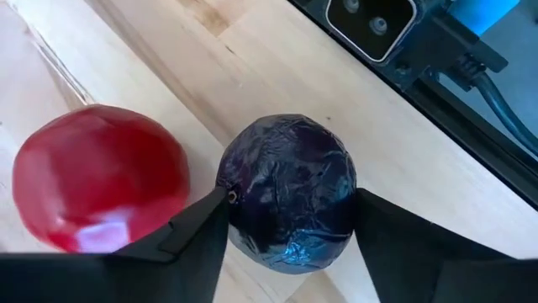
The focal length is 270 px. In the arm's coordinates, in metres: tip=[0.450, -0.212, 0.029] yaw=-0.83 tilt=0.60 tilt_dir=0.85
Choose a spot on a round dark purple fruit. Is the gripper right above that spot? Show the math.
Round dark purple fruit: at (288, 192)
Where the gripper would land: (296, 201)
Gap right in the picture ≈ -0.003 m
Gap up in the picture ≈ 0.001 m
Picture right, in the arm's axes = (cos(yaw), sin(yaw)) = (cos(-0.83), sin(-0.83)) = (0.675, -0.738)
Picture up, in the arm's axes = (-sin(yaw), cos(yaw)) = (0.738, 0.675)
Move = gap right × picture right + gap up × picture up = -0.003 × (0.675, -0.738) + 0.001 × (0.738, 0.675) = (-0.001, 0.003) m
Goal = tip + move = (0.450, -0.212) + (-0.001, 0.003) = (0.449, -0.209) m
Distance to move = √((-0.001)² + 0.003²) = 0.003 m
Lined up (within 0.02 m)? 0.003 < 0.02, so yes
